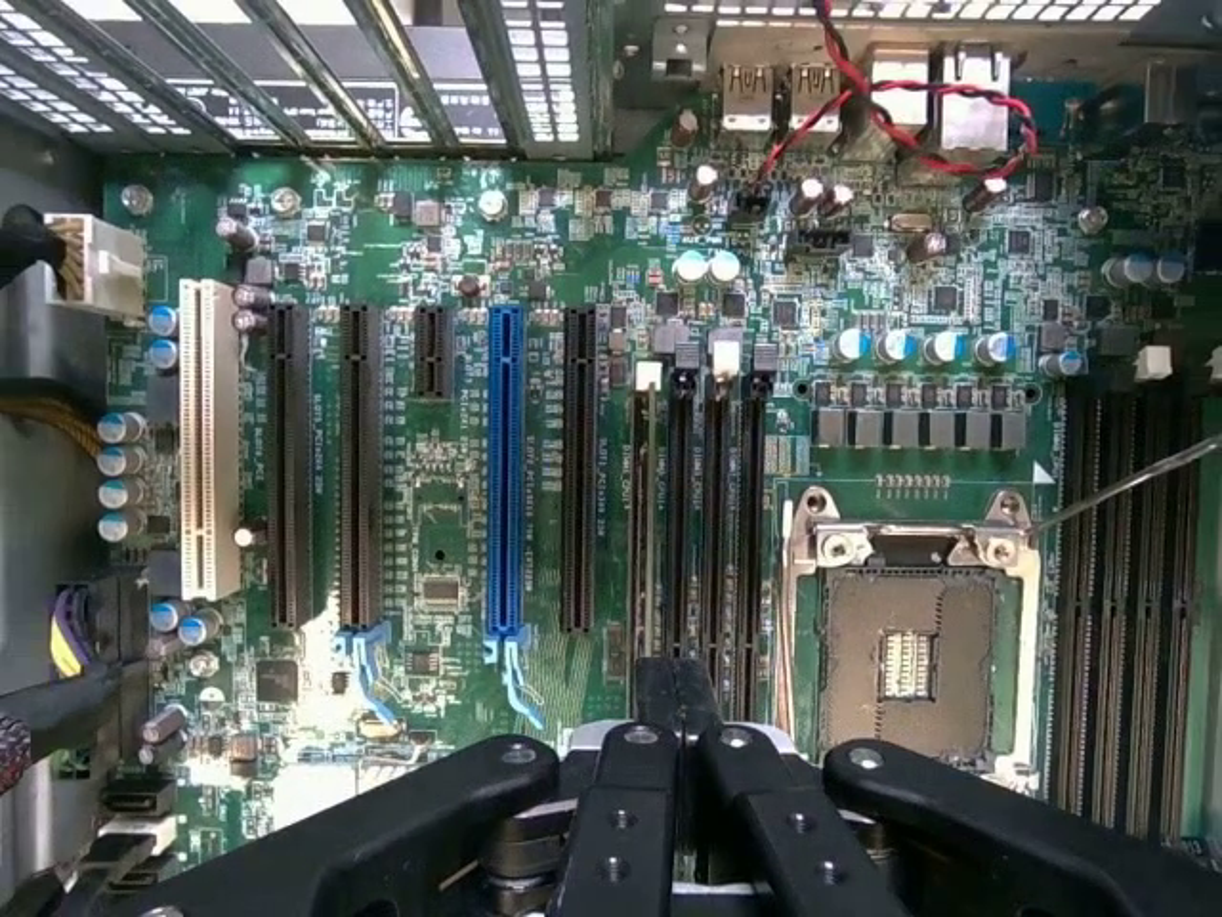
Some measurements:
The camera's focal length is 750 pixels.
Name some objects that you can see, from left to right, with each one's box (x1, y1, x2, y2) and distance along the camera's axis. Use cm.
- white power connector: [44, 214, 145, 323], 18.7 cm
- green motherboard: [105, 132, 1222, 864], 20.5 cm

